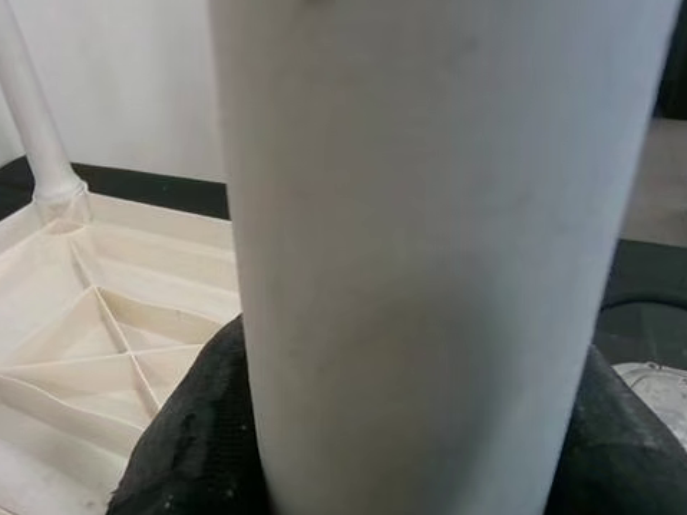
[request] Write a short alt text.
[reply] A thick pale cylinder fills the middle of the view, with a ribbed cream plastic piece to the left.
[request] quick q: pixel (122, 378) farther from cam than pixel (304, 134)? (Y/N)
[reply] Y.
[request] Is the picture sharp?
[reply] No, it looks rather soft, especially on the surface closest to the camera.
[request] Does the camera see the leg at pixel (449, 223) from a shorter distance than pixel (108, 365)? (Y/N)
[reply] Y.
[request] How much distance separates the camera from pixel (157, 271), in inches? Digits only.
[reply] 19.4
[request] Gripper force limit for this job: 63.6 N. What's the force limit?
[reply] 63.6 N
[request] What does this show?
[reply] A close-up of a whitish cylinder between dark gripper parts, with an off-white ribbed plastic piece and an upright pole on the left.
